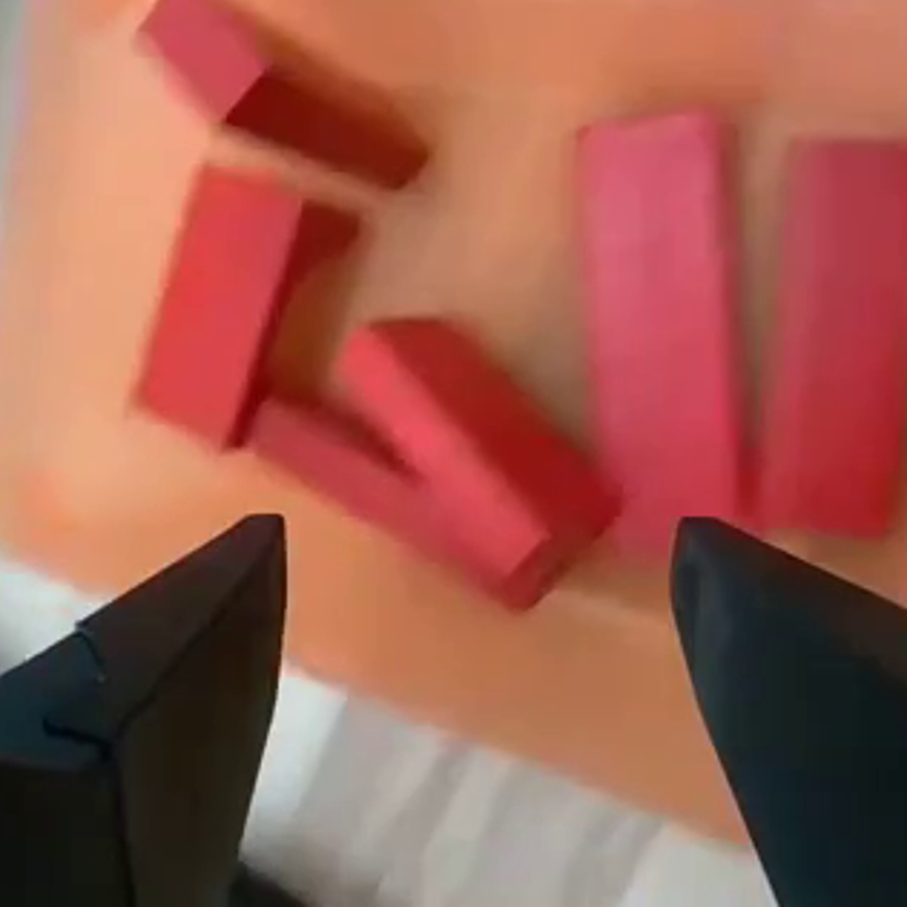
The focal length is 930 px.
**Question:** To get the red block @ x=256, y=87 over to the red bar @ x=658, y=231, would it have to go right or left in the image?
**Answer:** right

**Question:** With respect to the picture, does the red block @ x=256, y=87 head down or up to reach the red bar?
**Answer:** down

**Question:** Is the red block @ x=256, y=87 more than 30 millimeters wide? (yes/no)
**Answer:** no

